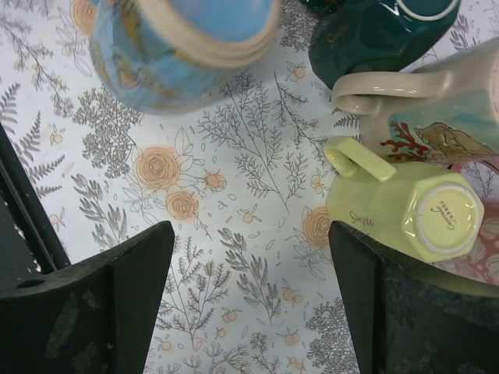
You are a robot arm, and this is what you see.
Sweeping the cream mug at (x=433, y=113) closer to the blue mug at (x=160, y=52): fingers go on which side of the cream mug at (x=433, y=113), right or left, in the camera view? Right.
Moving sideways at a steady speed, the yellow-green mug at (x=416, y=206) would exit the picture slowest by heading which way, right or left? Left.
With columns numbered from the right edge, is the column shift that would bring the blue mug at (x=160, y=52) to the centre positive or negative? Negative.
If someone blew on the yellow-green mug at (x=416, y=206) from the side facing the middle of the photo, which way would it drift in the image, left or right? Right.
